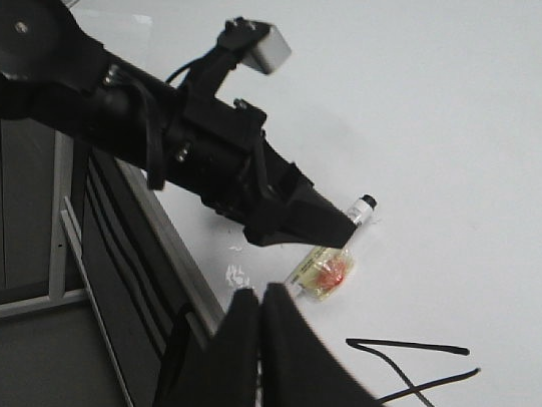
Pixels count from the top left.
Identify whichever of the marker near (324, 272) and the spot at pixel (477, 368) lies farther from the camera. The marker near (324, 272).
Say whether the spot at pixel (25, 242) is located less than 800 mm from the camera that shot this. no
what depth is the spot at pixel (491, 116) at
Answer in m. It's roughly 0.414 m from the lens.
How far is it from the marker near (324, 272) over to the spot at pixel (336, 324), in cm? Estimated: 4.0 cm.
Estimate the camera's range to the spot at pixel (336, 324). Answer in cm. Estimated at 38.4 cm.
